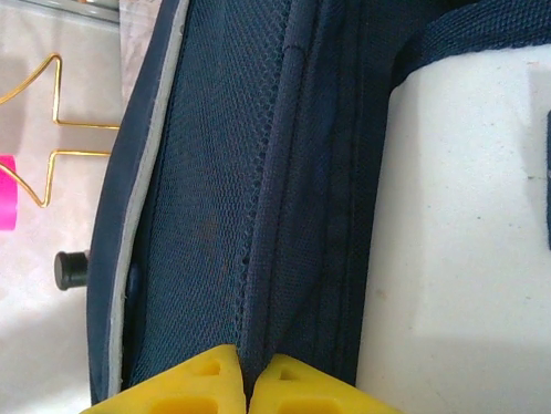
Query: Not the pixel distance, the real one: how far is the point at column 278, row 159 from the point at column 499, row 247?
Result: 0.047m
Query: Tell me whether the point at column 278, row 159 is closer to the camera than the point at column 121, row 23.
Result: Yes
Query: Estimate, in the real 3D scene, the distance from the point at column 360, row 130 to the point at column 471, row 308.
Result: 0.051m
